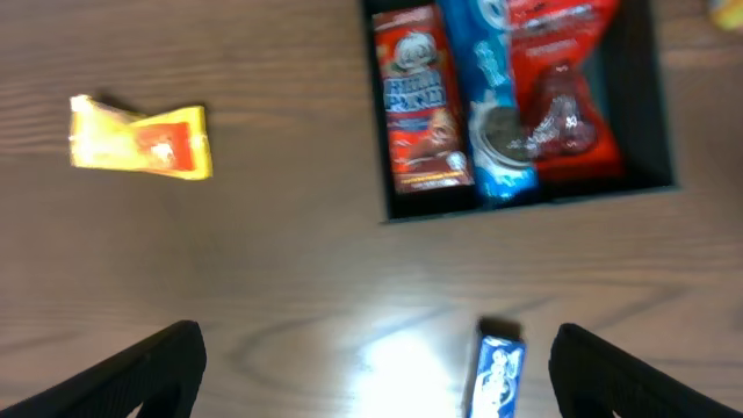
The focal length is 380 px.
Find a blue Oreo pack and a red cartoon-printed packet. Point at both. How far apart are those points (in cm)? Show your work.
Blue Oreo pack: at (493, 398), depth ~ 30.6 cm
Red cartoon-printed packet: at (558, 27), depth ~ 28.0 cm
Gap in the image plane ~ 29.4 cm
Depth gap = 30.6 - 28.0 = 2.6 cm
Total distance = sqrt(gap in the image plane**2 + depth gap**2) = sqrt(29.4**2 + 2.6**2) = 29.5 cm
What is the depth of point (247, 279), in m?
0.354
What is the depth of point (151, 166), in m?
0.349
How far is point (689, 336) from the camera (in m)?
0.312
